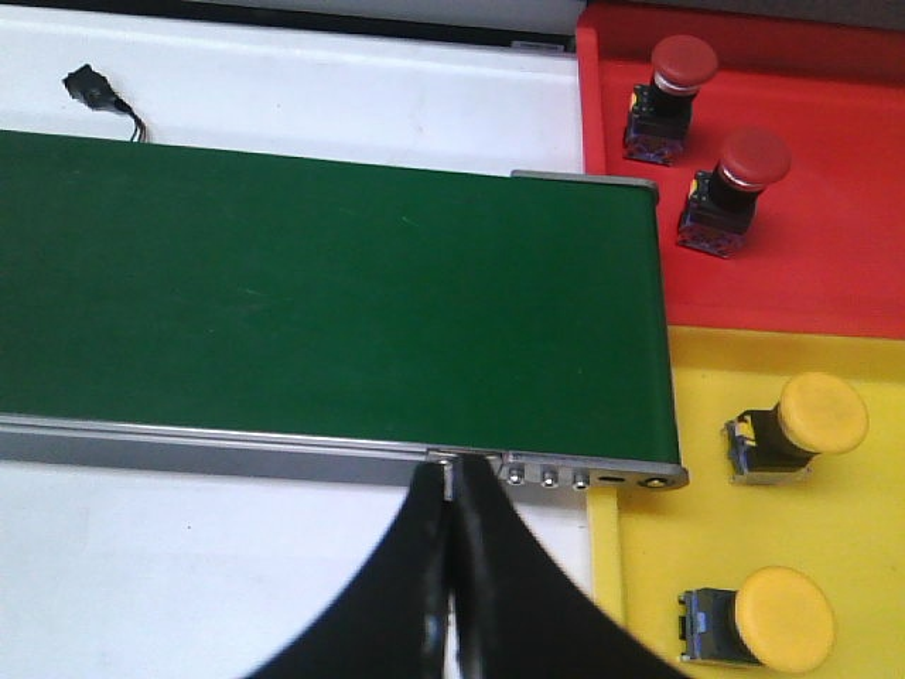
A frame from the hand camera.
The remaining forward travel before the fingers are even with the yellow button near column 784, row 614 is 4.4 inches.
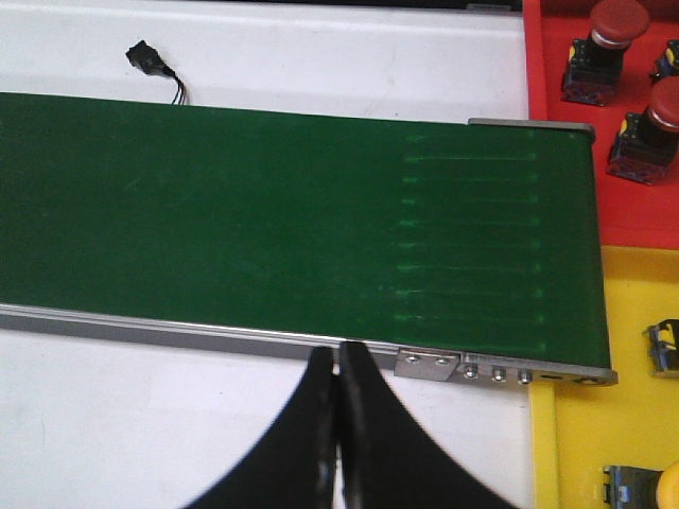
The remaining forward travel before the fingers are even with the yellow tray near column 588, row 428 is 6.5 inches.
